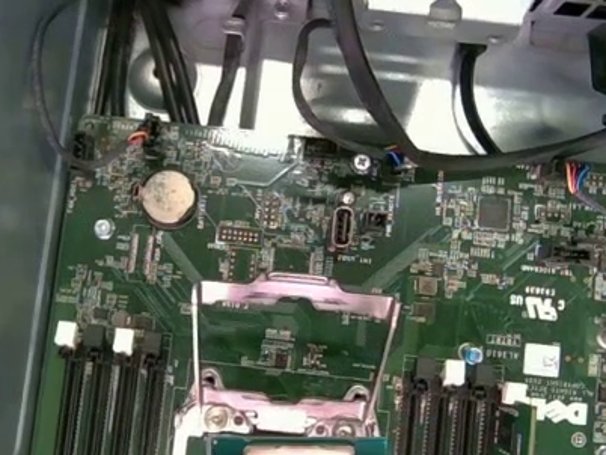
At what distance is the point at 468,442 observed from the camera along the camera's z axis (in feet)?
0.704

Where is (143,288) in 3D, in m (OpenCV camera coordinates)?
(-0.060, 0.023, 0.221)

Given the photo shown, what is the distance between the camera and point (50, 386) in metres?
0.211

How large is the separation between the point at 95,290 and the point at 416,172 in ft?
0.427

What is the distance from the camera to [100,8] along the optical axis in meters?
0.242

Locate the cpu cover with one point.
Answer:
(294,294)

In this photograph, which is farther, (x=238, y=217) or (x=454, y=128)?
(x=454, y=128)

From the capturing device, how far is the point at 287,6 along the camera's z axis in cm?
25.1

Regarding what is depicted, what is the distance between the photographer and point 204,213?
226 millimetres

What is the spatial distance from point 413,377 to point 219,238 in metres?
0.087

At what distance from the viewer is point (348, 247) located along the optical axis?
0.744 feet

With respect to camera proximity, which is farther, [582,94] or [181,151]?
[582,94]

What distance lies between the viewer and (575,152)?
22.5cm

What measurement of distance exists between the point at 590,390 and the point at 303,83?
16.2 cm

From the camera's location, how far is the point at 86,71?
0.236 m

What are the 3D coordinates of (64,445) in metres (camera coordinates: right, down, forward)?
(-0.087, 0.079, 0.207)

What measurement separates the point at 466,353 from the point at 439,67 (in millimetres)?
118

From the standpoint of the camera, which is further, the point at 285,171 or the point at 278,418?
the point at 285,171
